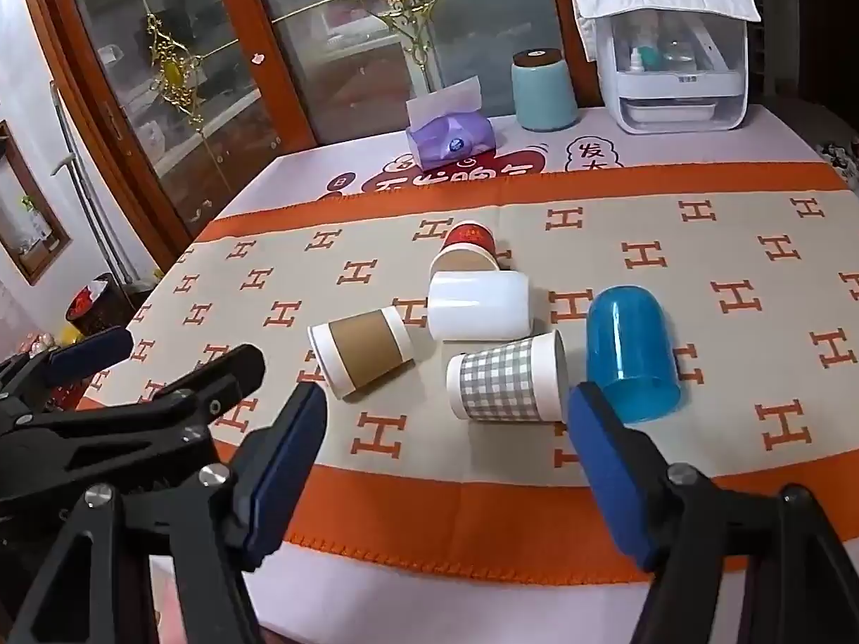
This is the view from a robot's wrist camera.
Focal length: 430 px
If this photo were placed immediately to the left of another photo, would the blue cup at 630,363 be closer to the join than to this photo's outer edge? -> Yes.
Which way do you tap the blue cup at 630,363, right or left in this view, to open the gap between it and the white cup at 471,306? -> Right.
